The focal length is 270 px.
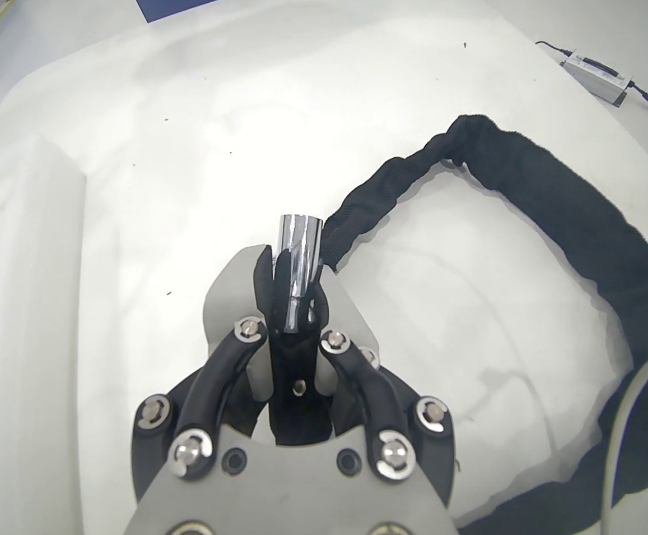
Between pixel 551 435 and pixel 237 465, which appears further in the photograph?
pixel 551 435

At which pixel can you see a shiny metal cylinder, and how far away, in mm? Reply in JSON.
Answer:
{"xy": [299, 258], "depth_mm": 114}

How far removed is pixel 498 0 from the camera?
1.432m

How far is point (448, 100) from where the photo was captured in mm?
214

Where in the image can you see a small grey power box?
[596, 75]

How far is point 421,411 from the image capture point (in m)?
0.074

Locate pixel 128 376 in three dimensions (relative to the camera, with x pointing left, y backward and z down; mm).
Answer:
(111, -138, 62)

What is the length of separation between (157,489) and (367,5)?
41.7 centimetres

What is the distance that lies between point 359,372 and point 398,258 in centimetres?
9.5

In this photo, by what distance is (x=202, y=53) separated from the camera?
27.4cm

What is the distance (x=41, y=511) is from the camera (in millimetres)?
93

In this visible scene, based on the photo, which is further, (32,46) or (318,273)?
(32,46)

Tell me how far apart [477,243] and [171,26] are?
433 millimetres

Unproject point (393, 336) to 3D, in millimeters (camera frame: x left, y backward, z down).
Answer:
(-35, -141, 35)

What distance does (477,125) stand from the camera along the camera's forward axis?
0.538ft

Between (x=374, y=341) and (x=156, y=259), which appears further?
(x=156, y=259)

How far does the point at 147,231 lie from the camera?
180mm

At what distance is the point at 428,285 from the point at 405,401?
84 mm

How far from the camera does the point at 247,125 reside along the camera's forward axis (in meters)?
0.219
